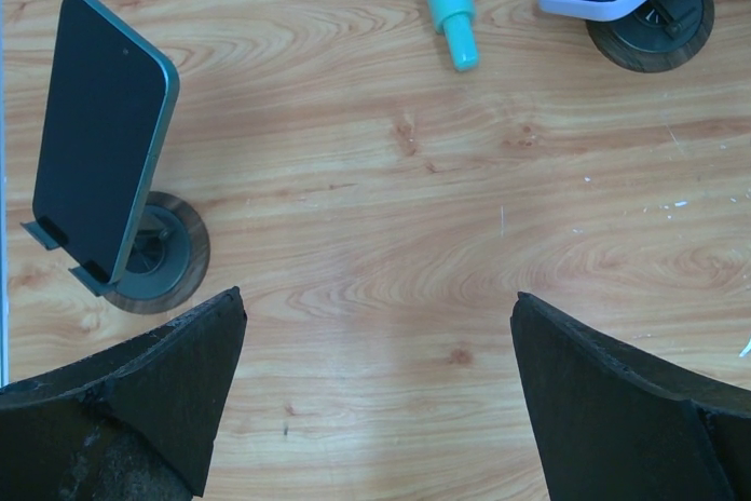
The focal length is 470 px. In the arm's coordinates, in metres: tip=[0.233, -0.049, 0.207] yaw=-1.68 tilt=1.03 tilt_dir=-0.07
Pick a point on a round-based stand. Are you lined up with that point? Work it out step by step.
Round-based stand: at (172, 249)
Spot straight below the gripper: (395, 306)
Error right in the picture ≈ -0.165 m
Error up in the picture ≈ 0.040 m
Picture right, in the arm's axes = (cos(yaw), sin(yaw)) = (cos(-1.68), sin(-1.68)) = (-0.109, -0.994)
Picture up, in the arm's axes = (-sin(yaw), cos(yaw)) = (0.994, -0.109)
Move = error right × picture right + error up × picture up = -0.165 × (-0.109, -0.994) + 0.040 × (0.994, -0.109) = (0.058, 0.160) m
Target = tip + move = (0.233, -0.049) + (0.058, 0.160) = (0.291, 0.111) m
Length of the move = √(0.058² + 0.160²) = 0.170 m
Lined up (within 0.02 m)? 0.170 ≥ 0.02, so no
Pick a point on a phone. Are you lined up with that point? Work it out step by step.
Phone: at (114, 80)
Spot straight below the gripper: (395, 306)
Error right in the picture ≈ -0.127 m
Error up in the picture ≈ 0.103 m
Picture right, in the arm's axes = (cos(yaw), sin(yaw)) = (cos(-1.68), sin(-1.68)) = (-0.109, -0.994)
Picture up, in the arm's axes = (-sin(yaw), cos(yaw)) = (0.994, -0.109)
Move = error right × picture right + error up × picture up = -0.127 × (-0.109, -0.994) + 0.103 × (0.994, -0.109) = (0.116, 0.115) m
Target = tip + move = (0.233, -0.049) + (0.116, 0.115) = (0.349, 0.066) m
Length of the move = √(0.116² + 0.115²) = 0.163 m
Lined up (within 0.02 m)? 0.163 ≥ 0.02, so no
